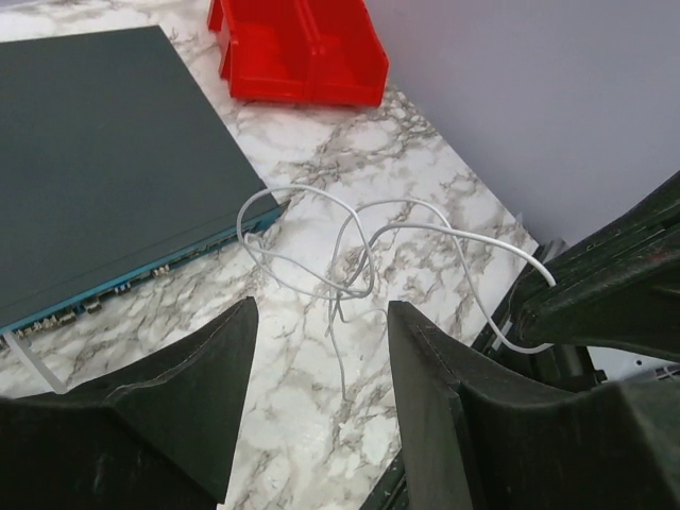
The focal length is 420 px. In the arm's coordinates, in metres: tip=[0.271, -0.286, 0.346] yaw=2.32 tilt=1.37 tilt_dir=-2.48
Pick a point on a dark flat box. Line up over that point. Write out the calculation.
Dark flat box: pixel (107, 149)
Where the gripper would land: (203, 415)
Error right in the picture: about -0.143 m
Error up in the picture: about 0.252 m
Picture right, in the arm's axes = (cos(yaw), sin(yaw)) = (cos(2.32), sin(2.32)) = (-0.681, 0.732)
Picture up, in the arm's axes = (-sin(yaw), cos(yaw)) = (-0.732, -0.681)
Move = error right * picture right + error up * picture up = -0.143 * (-0.681, 0.732) + 0.252 * (-0.732, -0.681) = (-0.087, -0.276) m
Goal = tip + move = (0.271, -0.286) + (-0.087, -0.276) = (0.184, -0.562) m
Length of the move = sqrt((-0.087)^2 + (-0.276)^2) = 0.289 m
Already lined up (within 0.02 m)? 0.289 >= 0.02, so no
